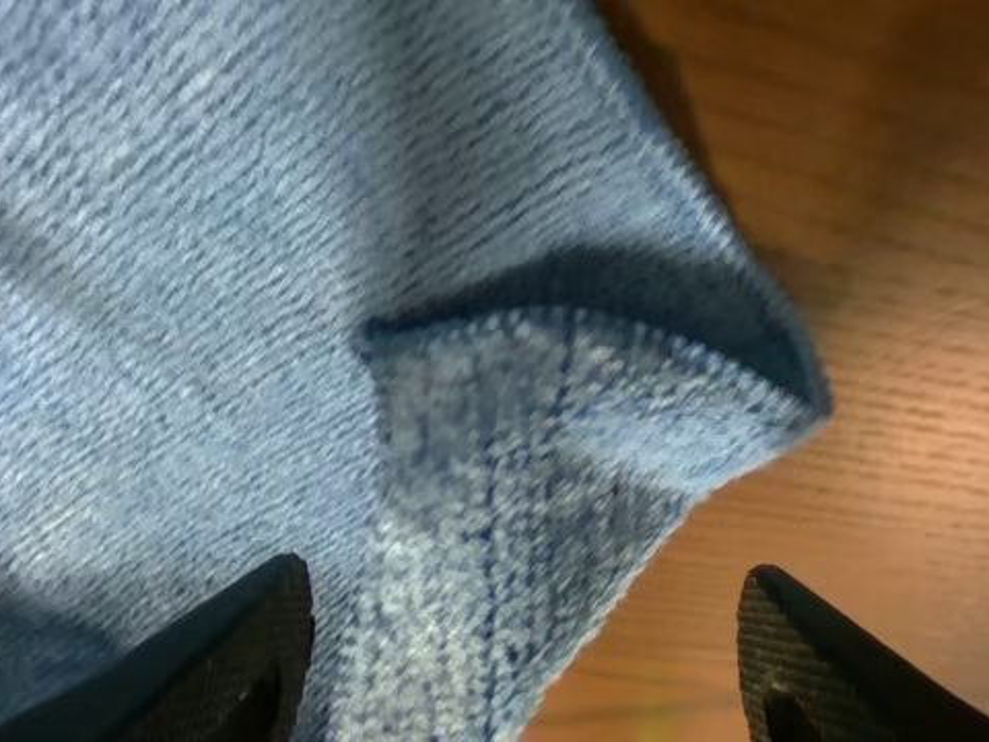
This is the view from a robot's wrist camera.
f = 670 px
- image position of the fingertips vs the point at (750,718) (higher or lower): Higher.
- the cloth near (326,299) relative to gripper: Left by 0.029m, up by 0.040m, forward by 0.020m.
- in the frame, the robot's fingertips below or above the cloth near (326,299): Below.
